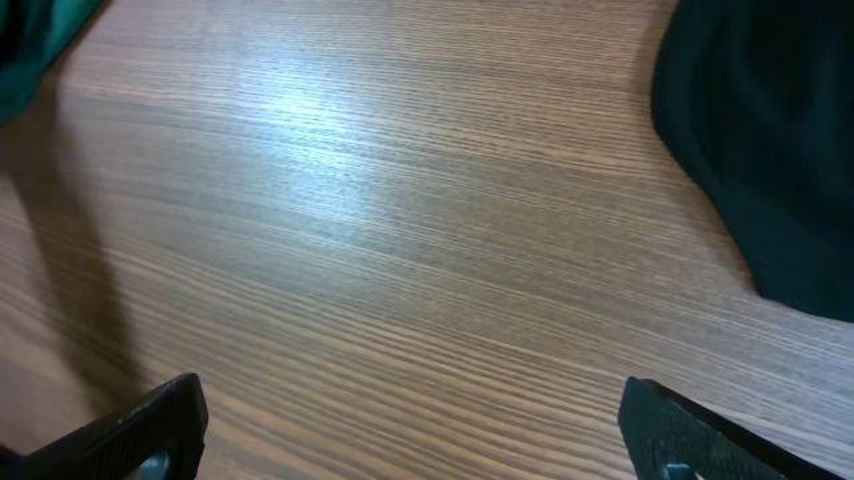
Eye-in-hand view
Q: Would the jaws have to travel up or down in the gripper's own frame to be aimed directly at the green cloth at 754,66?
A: up
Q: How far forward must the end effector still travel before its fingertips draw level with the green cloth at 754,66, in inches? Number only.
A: 6.1
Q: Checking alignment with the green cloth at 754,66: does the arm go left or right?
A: right
